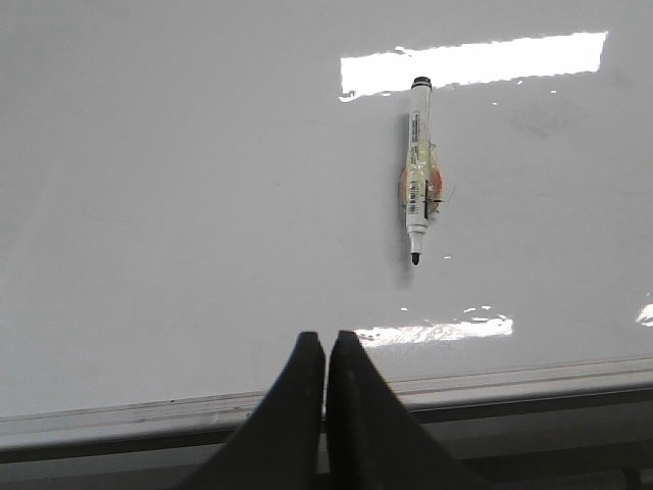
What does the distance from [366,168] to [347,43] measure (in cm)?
10.9

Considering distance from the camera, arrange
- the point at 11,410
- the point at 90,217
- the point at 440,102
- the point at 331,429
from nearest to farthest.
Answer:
the point at 331,429 → the point at 11,410 → the point at 90,217 → the point at 440,102

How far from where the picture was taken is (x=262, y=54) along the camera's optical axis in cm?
40.0

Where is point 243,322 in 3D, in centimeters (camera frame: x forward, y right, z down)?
(33.8, -5.6, 6.5)

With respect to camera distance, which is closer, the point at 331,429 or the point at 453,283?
the point at 331,429

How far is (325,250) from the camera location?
1.160 ft

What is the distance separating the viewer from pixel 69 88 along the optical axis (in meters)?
0.389

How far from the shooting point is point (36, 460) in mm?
313

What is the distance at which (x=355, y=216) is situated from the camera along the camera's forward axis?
1.186 feet

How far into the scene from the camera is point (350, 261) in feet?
1.154

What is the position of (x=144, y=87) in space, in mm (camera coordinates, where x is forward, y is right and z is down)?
(390, -141, -106)

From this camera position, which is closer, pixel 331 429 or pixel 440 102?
pixel 331 429

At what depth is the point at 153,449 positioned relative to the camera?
318 mm

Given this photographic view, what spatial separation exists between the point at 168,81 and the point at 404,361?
0.894 feet

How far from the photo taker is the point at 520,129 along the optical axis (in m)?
0.385

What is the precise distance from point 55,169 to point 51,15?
0.137 metres

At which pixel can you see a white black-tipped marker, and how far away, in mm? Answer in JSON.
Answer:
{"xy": [418, 173], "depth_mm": 345}

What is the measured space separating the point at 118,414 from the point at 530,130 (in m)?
0.350
